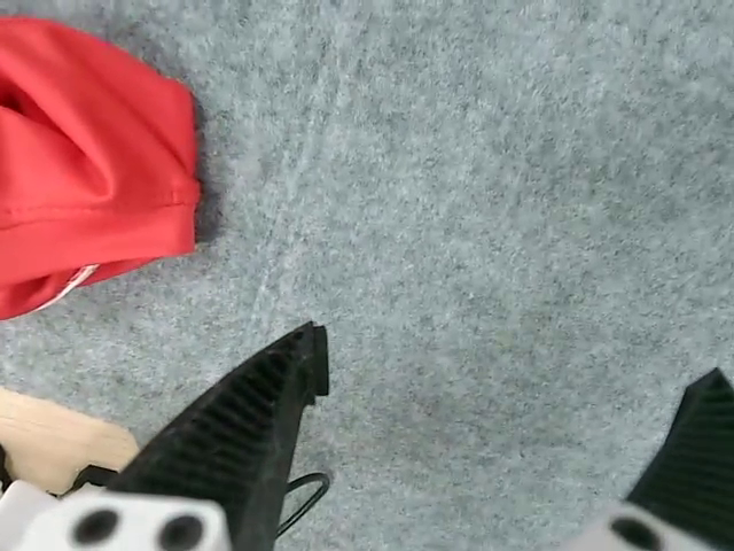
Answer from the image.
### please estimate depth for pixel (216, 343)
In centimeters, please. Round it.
23

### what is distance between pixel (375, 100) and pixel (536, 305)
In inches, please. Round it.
4

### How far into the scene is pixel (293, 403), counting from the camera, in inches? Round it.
4

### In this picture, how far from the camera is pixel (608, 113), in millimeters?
197

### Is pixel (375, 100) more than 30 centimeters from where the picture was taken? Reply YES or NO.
NO

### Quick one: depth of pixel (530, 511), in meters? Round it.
0.28

